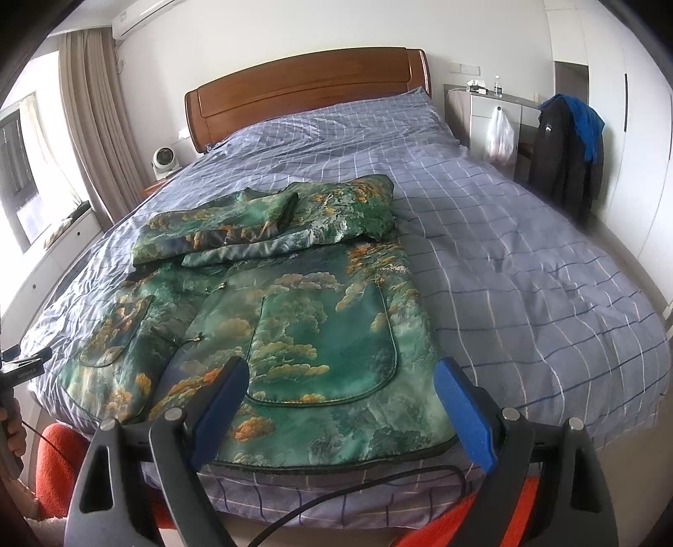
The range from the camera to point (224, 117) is 150 cm.
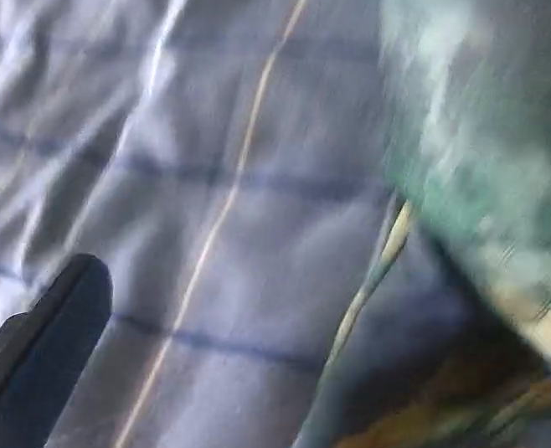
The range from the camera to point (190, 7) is 19 cm.
